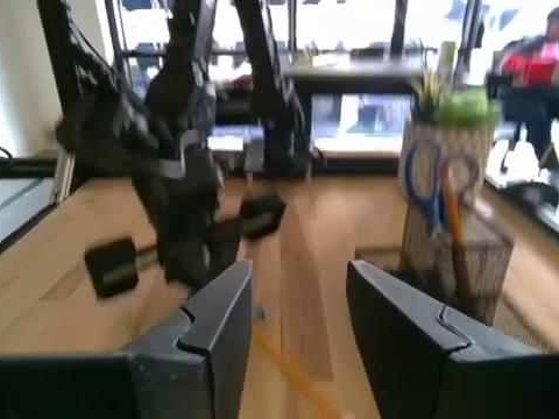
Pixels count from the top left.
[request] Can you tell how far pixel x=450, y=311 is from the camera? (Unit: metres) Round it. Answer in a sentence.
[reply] Along the camera's viewing axis, pixel x=450, y=311 is 0.07 metres out.
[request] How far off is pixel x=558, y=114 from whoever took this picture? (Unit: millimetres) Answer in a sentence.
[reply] Pixel x=558, y=114 has a depth from the camera of 2605 millimetres.
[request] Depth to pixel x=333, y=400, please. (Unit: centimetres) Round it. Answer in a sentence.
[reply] The z-distance from the camera to pixel x=333, y=400 is 29 centimetres.
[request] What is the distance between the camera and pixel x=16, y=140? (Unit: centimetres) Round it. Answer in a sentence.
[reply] Pixel x=16, y=140 lies at roughly 301 centimetres from the camera.
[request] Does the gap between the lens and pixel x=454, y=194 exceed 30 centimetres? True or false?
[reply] True.
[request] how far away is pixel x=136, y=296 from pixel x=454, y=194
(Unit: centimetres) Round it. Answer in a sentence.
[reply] Pixel x=454, y=194 and pixel x=136, y=296 are 34 centimetres apart.
